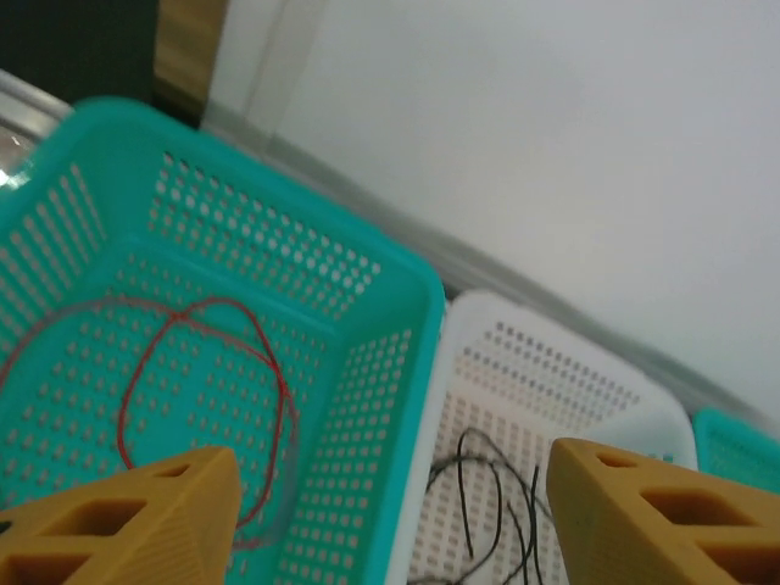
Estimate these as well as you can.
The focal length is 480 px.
### Should a rope on the teal basket @ (131, 204) be pulled rightwards to centre it in the frame?
yes

### Would turning the camera right swing it away from or toward the white basket @ (524, 380)?
toward

